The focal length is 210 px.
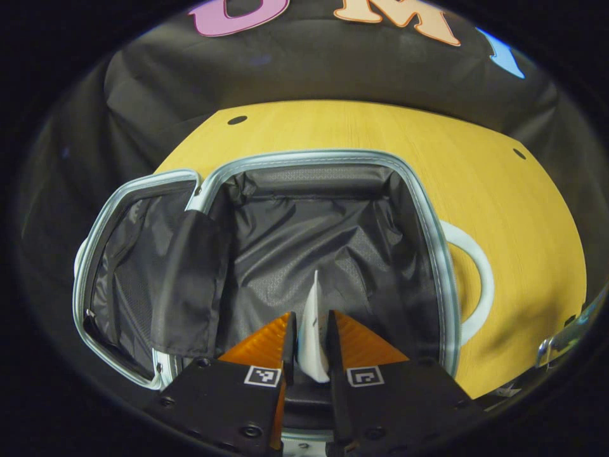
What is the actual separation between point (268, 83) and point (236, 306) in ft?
1.844

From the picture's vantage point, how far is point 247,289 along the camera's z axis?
0.651 ft

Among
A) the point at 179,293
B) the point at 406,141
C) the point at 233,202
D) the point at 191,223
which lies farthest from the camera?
the point at 406,141

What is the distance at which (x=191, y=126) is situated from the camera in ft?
1.677

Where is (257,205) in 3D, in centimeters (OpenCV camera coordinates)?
(-5.9, -3.3, 25.2)

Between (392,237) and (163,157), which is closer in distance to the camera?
(392,237)

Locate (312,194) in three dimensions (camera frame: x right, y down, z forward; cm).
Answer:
(0.9, -4.6, 23.9)

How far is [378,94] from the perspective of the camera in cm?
39.8

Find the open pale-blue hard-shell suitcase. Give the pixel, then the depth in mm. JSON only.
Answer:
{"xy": [416, 190], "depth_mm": 171}

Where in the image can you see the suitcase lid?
(118,278)

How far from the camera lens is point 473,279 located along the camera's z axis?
0.592 feet

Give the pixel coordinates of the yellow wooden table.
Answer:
(517, 216)

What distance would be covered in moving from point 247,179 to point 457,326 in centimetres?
26.2

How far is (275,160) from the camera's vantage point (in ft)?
0.679

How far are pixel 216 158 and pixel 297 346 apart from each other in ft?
1.280

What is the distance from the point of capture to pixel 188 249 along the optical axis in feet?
0.539

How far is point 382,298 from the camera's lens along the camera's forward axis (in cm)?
18.0

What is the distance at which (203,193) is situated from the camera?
0.658 ft

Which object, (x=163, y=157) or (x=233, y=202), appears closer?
(x=233, y=202)

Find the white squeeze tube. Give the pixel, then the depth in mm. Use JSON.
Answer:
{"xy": [313, 329], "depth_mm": 98}

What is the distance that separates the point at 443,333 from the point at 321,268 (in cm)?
13.9
